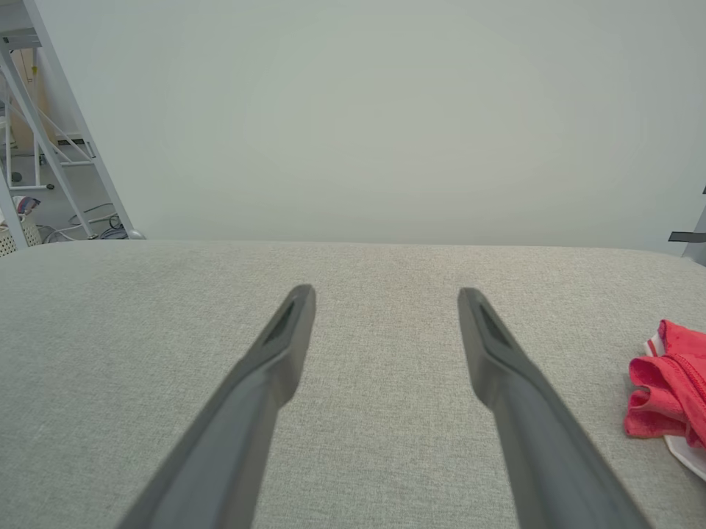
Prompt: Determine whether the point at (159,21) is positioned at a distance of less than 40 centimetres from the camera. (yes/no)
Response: No

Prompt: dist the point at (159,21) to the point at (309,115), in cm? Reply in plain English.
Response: The segment joining the point at (159,21) and the point at (309,115) has a length of 28.9 centimetres.

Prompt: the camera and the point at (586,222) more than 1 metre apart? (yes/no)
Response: No

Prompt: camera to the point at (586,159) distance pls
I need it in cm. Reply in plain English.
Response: From the lens, the point at (586,159) is about 56.7 centimetres away.

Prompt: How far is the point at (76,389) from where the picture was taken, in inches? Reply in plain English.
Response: Seen from the camera, the point at (76,389) lies at a depth of 12.5 inches.

